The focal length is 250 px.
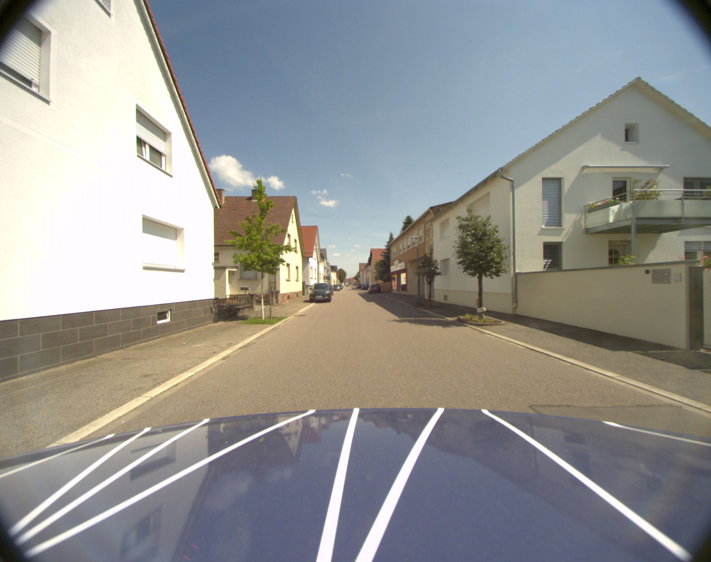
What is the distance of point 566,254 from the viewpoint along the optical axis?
10.8m

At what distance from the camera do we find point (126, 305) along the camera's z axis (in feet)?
19.6

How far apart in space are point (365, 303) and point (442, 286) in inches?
237

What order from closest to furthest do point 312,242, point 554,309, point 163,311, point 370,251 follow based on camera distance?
point 163,311 < point 554,309 < point 312,242 < point 370,251

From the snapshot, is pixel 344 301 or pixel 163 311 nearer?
pixel 163 311

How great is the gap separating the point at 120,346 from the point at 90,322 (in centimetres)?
93

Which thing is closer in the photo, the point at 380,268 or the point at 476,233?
the point at 476,233

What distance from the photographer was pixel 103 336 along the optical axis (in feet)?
17.8

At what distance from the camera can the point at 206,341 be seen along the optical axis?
7501 mm

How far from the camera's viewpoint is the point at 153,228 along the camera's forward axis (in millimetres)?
7174

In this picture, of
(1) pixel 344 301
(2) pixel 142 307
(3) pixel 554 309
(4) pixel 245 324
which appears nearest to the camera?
(2) pixel 142 307

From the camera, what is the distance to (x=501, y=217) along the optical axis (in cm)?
1132

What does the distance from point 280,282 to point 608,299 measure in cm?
1779

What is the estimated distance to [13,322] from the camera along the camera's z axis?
3.98 meters

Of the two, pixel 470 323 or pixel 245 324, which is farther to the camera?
pixel 245 324

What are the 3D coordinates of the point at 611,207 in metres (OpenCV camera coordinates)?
(10.01, -3.00, 9.80)

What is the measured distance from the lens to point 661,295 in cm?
541

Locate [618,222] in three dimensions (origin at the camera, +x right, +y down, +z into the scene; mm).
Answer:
(9904, -2313, 9460)

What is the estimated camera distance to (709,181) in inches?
442

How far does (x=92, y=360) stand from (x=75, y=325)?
0.84m

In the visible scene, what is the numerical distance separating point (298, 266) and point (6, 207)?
21.5 meters

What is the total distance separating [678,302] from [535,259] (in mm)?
5856

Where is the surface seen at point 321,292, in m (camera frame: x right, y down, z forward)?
(-2.97, 0.73, 20.80)
